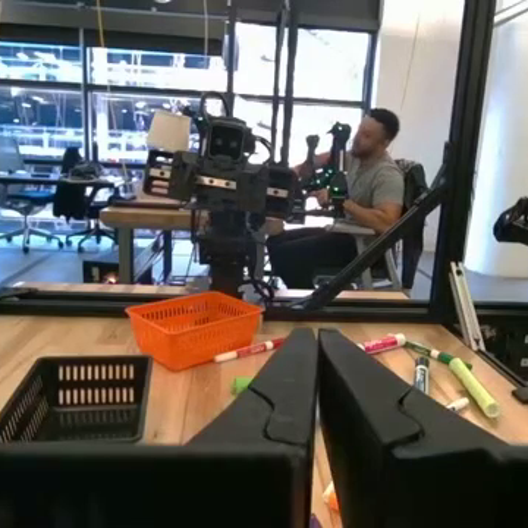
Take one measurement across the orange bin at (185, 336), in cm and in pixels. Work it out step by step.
Physical size: about 15.6 cm
Opposite edges: (138, 341), (258, 317)
Apparent size = sqrt((258 - 138)^2 + (341 - 317)^2) = 122 px
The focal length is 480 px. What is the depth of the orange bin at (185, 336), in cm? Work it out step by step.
Distance from the camera = focal length * physical size / apparent size = 480 * 15.6 / 122 = 61.4 cm
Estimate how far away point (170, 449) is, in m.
0.036
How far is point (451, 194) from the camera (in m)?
0.738
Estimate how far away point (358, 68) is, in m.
4.214
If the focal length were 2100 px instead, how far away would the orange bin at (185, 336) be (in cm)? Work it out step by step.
Distance from the camera = focal length * physical size / apparent size = 2100 * 15.6 / 122 = 268.5 cm
